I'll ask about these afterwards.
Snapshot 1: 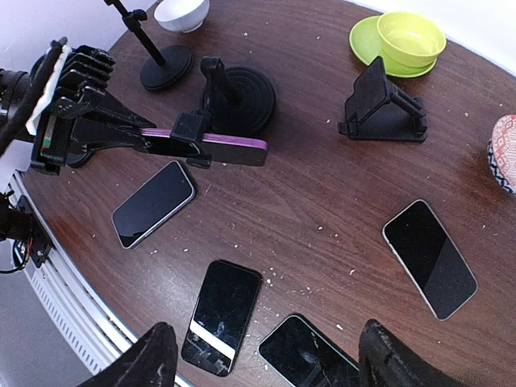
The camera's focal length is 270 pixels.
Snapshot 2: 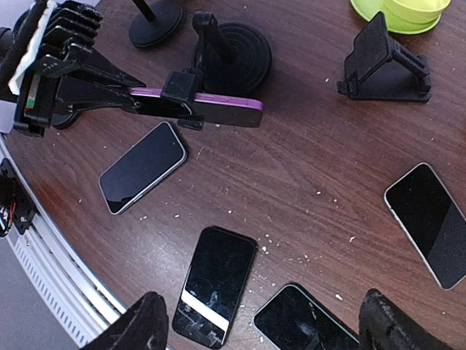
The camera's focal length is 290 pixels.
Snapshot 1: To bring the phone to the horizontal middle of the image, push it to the left.
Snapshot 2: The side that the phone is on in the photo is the right.
